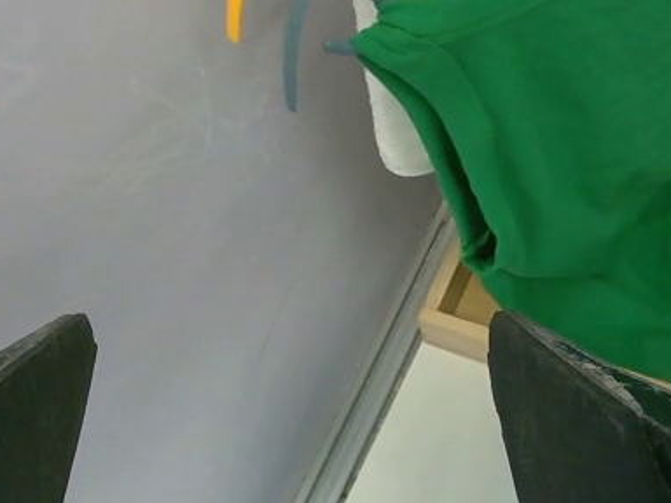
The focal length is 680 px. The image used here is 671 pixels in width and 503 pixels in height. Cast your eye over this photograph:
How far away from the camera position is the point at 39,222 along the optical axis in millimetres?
319

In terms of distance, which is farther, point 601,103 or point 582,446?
point 601,103

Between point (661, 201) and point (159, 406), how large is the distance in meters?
0.450

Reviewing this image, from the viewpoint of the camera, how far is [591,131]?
432 millimetres

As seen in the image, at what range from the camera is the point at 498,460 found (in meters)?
0.585

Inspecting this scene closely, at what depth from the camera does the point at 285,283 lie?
1.744 feet

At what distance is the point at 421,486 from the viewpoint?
58.9cm

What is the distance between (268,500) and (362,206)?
0.887ft

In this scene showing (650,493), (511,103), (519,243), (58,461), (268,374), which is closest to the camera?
(650,493)

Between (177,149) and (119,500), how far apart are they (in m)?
0.226

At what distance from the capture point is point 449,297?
642mm

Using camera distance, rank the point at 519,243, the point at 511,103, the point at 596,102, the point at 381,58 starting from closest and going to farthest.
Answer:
the point at 381,58 < the point at 511,103 < the point at 596,102 < the point at 519,243

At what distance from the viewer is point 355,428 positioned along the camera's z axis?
0.643m

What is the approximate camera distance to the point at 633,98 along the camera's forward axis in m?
0.421

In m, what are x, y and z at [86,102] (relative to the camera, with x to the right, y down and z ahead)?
(-0.121, -0.073, 0.323)

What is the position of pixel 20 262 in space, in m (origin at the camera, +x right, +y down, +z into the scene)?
(-0.150, 0.005, 0.316)

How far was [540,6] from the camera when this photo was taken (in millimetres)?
339

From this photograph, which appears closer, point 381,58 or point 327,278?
point 381,58

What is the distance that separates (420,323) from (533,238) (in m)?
0.179

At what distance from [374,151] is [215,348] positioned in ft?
0.754

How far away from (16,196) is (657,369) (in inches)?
20.22

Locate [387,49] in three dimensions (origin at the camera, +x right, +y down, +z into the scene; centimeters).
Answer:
(2.4, -9.4, 31.6)

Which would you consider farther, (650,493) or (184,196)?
(184,196)
